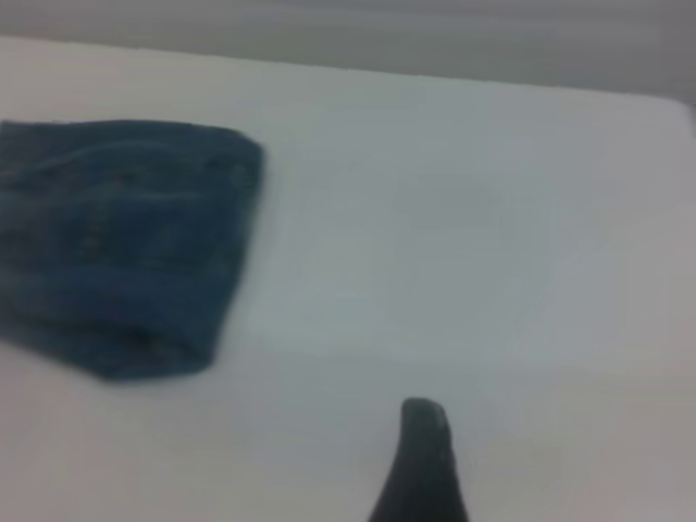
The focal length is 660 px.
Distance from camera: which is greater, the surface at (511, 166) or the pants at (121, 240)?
surface at (511, 166)
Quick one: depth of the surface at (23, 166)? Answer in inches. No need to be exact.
23
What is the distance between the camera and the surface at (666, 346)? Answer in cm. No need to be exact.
50
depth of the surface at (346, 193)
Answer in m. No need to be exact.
0.61
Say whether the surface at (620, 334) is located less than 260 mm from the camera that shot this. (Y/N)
N.
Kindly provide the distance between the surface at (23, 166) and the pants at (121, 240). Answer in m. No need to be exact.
0.14
